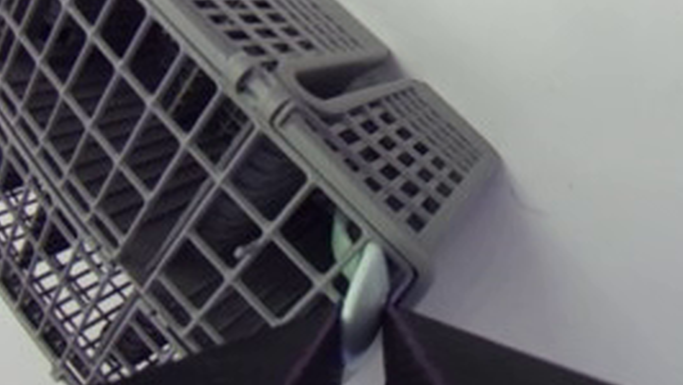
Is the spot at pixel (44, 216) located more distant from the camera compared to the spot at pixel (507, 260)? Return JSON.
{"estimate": false}

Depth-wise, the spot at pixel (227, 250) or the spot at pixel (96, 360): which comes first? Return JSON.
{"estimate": "spot at pixel (227, 250)"}

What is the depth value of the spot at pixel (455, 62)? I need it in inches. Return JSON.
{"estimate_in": 8.9}

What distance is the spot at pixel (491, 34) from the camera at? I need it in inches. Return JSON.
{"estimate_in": 8.6}

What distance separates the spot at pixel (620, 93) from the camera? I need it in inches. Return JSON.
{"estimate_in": 8.0}

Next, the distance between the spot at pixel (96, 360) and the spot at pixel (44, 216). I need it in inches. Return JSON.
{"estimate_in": 2.0}

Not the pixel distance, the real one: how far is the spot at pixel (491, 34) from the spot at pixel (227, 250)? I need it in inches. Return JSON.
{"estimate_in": 5.4}

